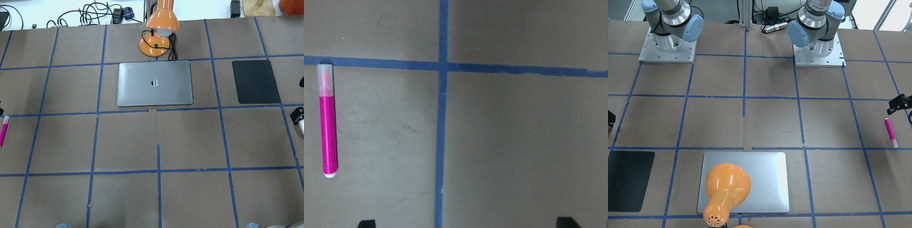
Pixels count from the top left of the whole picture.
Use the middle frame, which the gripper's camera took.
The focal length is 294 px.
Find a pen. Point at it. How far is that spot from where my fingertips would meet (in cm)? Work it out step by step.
Where the fingertips would meet: at (464, 224), depth ≈ 16.0 cm
Pen: at (328, 121), depth ≈ 33.5 cm
Forward = object depth − fingertip depth = 33.5 − 16.0 = 17.5 cm
Right of the fingertips ≈ -14.1 cm
Down from the fingertips ≈ -5.5 cm
Distance = √(forward² + right² + down²) = √(17.5² + (-14.1)² + (-5.5)²) = 23.1 cm
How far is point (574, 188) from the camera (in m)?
0.38
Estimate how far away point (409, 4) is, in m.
0.31
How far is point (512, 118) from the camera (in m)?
0.35
